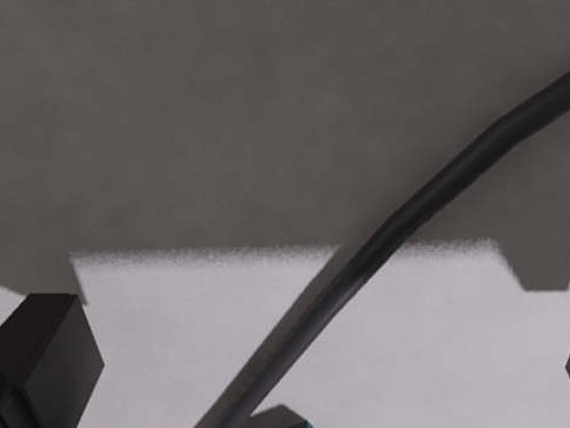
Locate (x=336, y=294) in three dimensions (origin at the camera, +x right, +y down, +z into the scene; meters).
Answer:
(0.012, 0.018, 0.113)

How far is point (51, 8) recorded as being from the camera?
91 millimetres

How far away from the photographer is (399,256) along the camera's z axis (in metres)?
0.114

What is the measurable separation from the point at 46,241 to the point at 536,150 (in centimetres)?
10.6

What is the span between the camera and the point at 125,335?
130mm

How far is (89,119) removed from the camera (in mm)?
101

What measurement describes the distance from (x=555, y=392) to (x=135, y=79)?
130 millimetres

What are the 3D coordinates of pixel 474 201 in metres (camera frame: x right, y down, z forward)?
(0.040, -0.003, 0.106)

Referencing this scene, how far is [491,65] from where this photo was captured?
0.300 feet

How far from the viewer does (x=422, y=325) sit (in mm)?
124

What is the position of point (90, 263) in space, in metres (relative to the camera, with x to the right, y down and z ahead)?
(-0.044, 0.011, 0.119)

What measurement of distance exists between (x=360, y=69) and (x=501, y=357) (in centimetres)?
8.4

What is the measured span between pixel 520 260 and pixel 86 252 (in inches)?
3.85

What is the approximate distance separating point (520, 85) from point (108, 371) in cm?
11.9

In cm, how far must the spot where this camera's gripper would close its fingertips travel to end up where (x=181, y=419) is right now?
6.4

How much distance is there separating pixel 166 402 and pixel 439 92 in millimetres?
107

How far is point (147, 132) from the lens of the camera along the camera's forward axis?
0.334ft

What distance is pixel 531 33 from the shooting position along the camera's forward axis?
0.088m

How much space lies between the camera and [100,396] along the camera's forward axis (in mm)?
142
